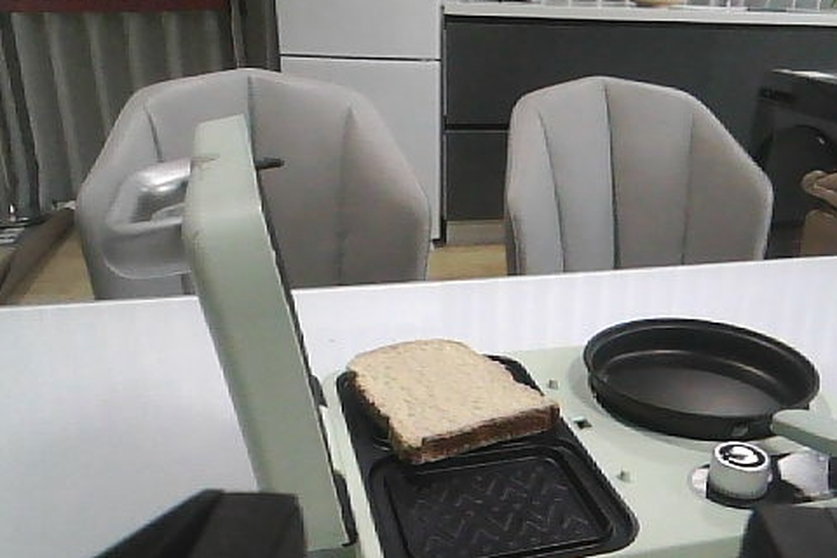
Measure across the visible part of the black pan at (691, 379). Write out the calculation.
True size ≈ 16.5 cm
Edges: (590, 379), (818, 379)
Size in the image = 818 − 590 = 228 px
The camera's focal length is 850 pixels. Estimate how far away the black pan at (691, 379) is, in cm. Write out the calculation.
Depth = focal length × true size / size in the image = 850 × 16.5 / 228 = 61.5 cm
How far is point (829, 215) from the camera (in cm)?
188.8
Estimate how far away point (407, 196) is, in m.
1.264
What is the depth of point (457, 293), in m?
0.937
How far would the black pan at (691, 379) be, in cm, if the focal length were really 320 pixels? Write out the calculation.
Depth = focal length × true size / size in the image = 320 × 16.5 / 228 = 23.2 cm
